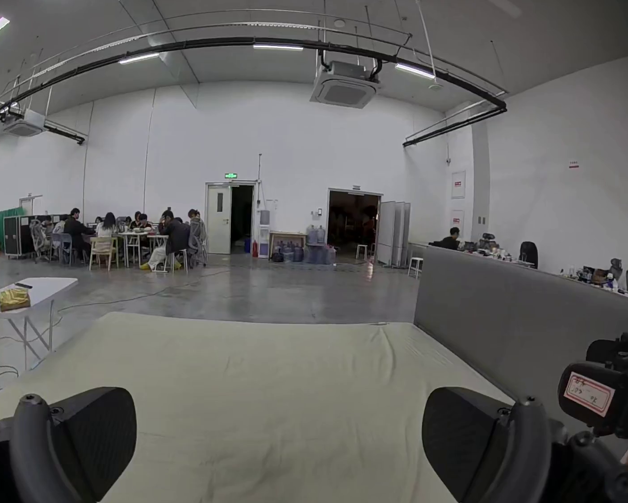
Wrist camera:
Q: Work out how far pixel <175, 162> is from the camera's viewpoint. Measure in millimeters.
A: 6342 millimeters
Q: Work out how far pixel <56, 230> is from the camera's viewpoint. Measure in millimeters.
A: 3770 millimeters
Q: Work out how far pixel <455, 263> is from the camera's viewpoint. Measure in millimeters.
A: 1233 millimeters
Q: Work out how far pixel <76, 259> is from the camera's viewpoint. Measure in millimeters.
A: 4191 millimeters
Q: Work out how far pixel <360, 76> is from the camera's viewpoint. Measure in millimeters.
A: 3376 millimeters
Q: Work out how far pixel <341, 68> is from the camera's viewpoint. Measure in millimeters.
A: 3305 millimeters
